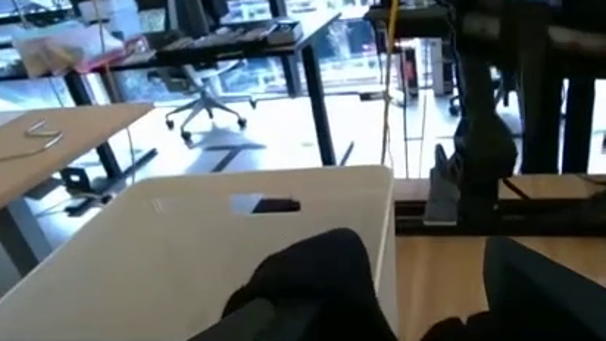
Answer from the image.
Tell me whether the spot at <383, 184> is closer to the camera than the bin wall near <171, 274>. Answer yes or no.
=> Yes
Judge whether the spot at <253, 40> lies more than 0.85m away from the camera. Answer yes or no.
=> Yes
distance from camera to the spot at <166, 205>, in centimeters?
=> It's 57.4cm away.
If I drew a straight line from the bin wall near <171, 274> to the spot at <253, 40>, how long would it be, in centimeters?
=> approx 165.6cm
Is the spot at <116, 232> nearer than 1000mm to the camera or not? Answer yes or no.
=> Yes
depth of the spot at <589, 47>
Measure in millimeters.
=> Somewhere near 286mm.
